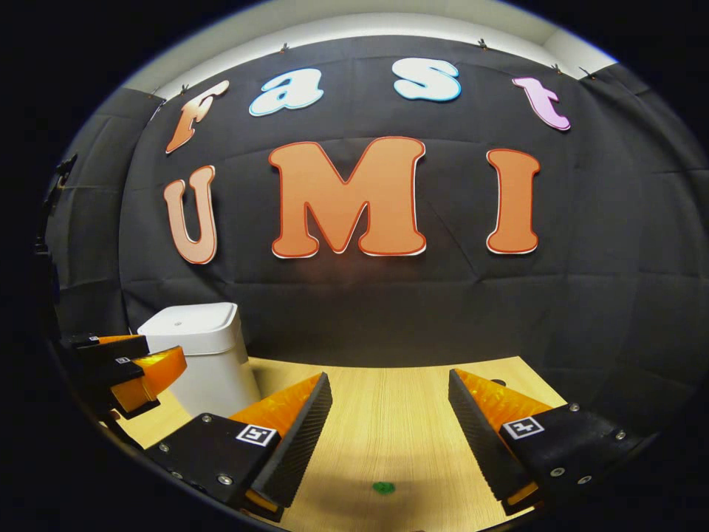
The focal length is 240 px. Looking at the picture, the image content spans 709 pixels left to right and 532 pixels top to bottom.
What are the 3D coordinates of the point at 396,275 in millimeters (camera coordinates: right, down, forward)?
(101, 25, 555)

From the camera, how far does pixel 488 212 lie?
0.498 meters

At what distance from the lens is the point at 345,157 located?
0.504 metres

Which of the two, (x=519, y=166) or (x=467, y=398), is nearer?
(x=467, y=398)

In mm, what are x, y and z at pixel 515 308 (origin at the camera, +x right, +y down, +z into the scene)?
(442, 133, 539)

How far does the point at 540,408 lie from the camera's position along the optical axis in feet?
0.216

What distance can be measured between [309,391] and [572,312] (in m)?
0.835

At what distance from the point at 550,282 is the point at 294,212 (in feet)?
2.403

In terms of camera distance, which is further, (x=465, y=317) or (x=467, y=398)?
(x=465, y=317)

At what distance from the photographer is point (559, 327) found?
1.739 feet

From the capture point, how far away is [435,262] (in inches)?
21.20

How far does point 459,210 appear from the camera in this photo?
1.659 feet

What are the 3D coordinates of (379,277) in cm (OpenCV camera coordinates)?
(6.0, 3.1, 56.1)

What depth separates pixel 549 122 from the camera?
400 millimetres

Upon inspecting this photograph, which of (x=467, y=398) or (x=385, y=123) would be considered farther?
(x=385, y=123)

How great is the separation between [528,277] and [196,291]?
977mm

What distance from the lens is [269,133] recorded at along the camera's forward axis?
0.504 meters

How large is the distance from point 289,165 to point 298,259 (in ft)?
0.877

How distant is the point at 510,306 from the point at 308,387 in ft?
2.026

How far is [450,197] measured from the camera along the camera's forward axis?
1.647 ft

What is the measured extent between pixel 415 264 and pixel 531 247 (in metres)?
0.329
